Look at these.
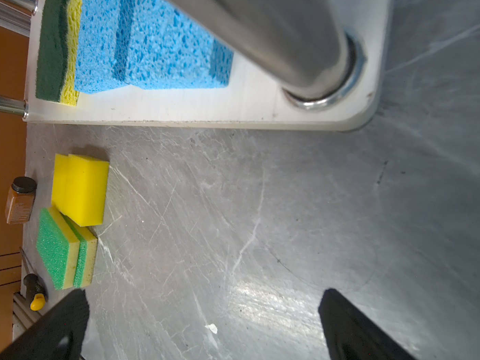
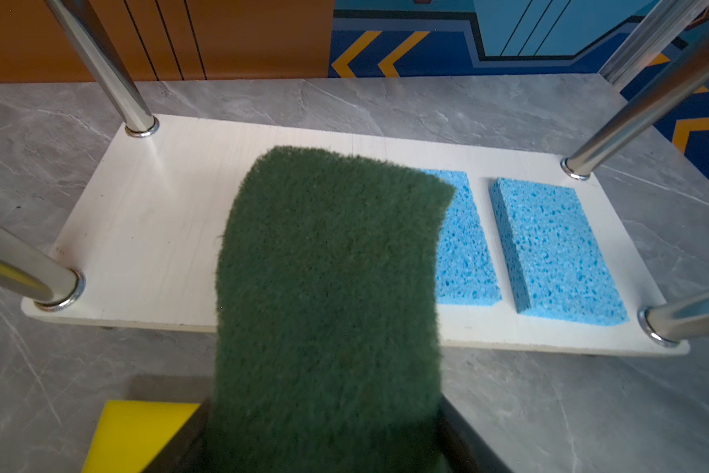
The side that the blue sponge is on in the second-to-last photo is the left.
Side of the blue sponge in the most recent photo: right.
